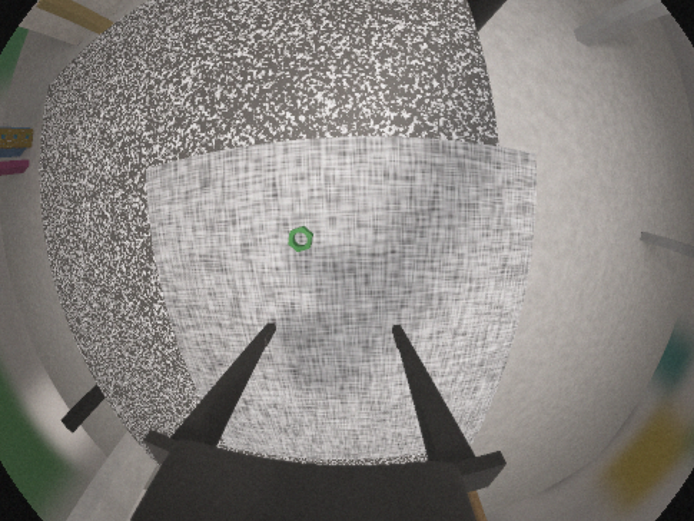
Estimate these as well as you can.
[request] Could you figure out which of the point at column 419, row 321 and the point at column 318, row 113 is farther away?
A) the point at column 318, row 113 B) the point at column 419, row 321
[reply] B)
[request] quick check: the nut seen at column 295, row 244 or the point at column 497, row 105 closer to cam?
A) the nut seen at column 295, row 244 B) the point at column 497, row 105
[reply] A)
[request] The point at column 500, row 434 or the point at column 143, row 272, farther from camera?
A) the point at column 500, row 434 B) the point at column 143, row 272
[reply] A)
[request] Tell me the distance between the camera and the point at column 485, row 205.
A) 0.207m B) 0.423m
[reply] A)
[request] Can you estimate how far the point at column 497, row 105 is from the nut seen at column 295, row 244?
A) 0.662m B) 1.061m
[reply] B)
